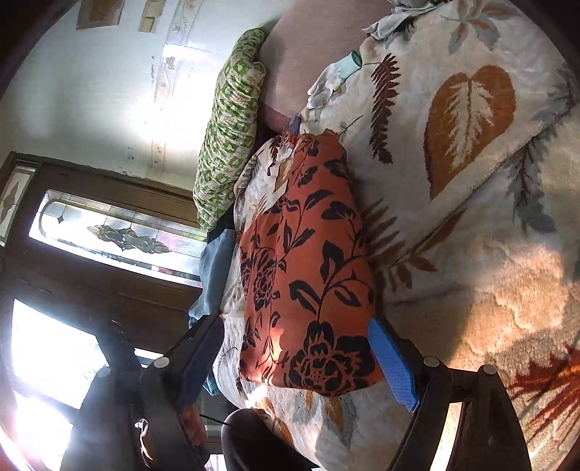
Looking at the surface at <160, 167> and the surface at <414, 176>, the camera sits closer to the surface at <414, 176>.
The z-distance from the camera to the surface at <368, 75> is 274 mm.
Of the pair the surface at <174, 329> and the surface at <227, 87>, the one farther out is the surface at <174, 329>.
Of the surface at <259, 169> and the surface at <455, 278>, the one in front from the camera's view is the surface at <455, 278>.
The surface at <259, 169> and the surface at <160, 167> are 982 mm apart.
